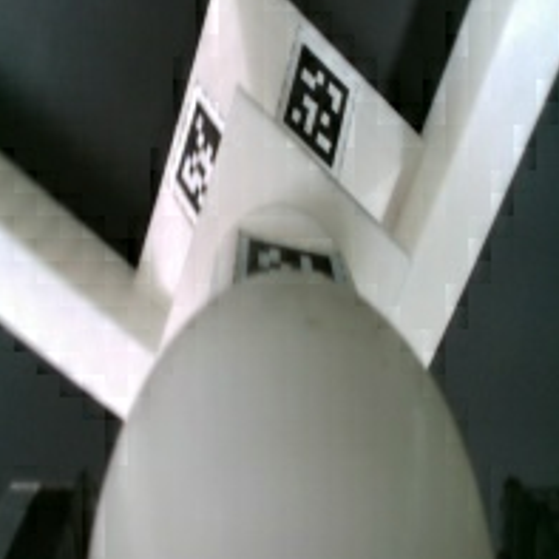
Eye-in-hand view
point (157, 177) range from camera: 18.4 cm
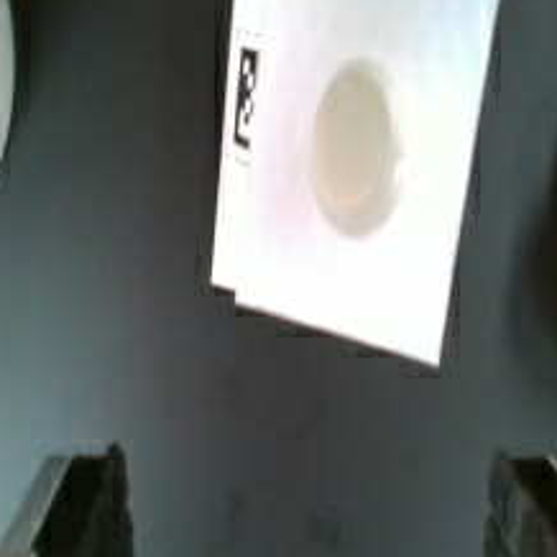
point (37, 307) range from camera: 17.8 cm
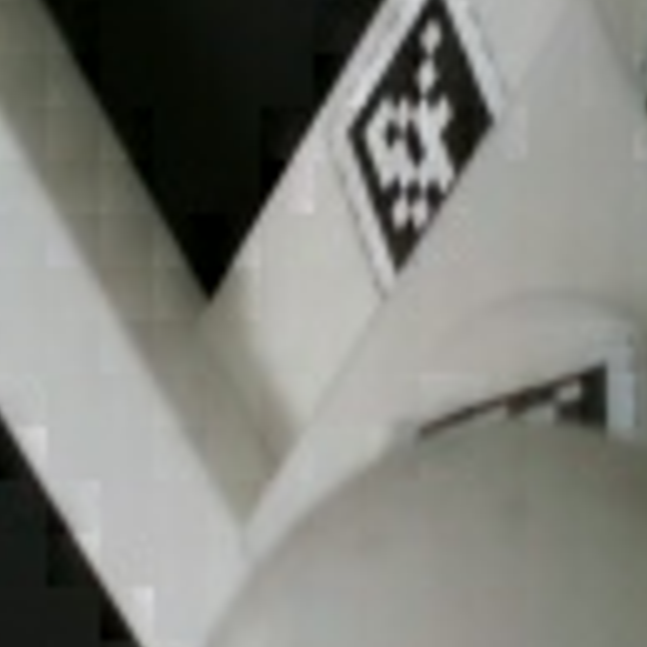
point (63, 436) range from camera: 17.2 cm
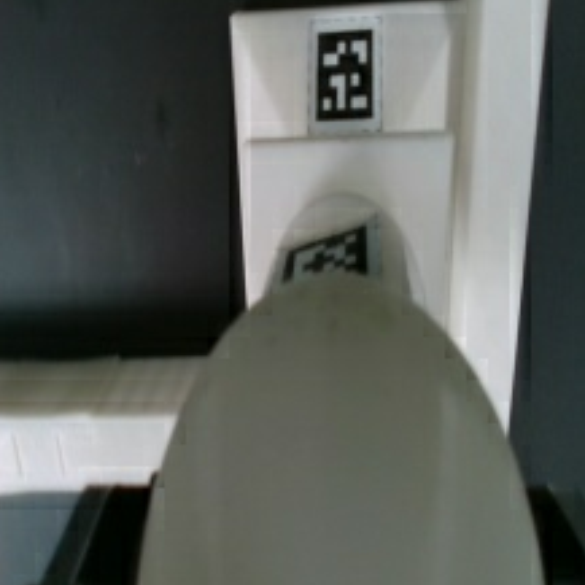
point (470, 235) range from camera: 15.2 cm
